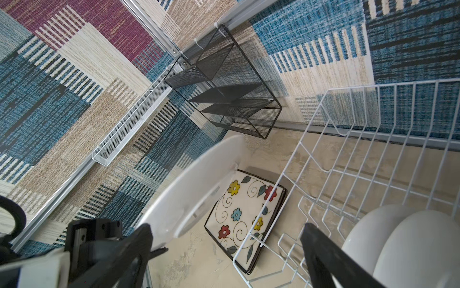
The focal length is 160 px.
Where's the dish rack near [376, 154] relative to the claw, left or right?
Right.
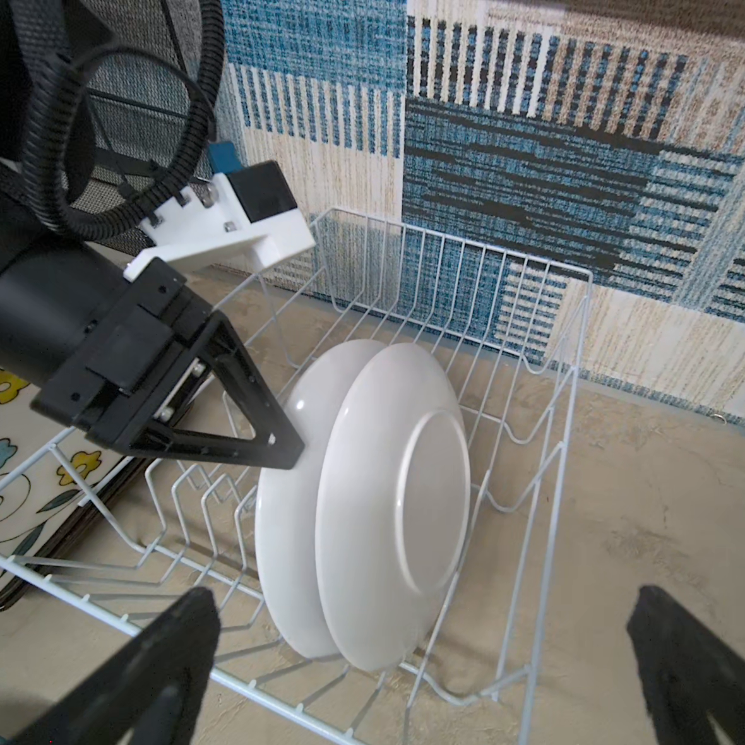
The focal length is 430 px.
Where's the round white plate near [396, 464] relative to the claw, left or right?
Left.
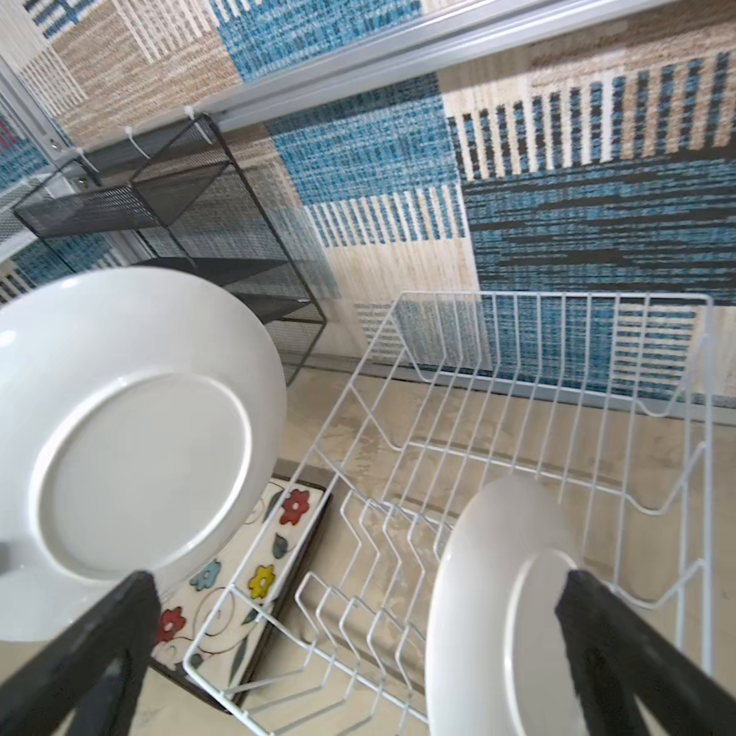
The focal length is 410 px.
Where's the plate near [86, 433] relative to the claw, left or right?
Left.
